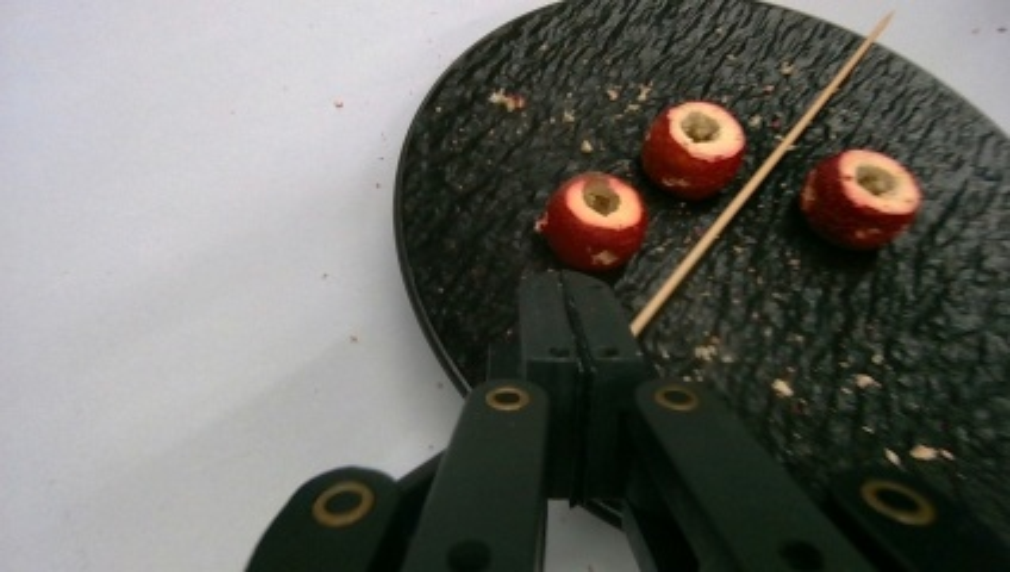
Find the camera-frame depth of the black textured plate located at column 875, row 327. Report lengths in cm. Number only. 15.1
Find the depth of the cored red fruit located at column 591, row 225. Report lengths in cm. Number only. 14.0
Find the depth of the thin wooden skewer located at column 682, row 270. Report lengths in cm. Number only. 15.8
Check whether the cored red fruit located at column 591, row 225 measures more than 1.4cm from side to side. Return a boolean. true
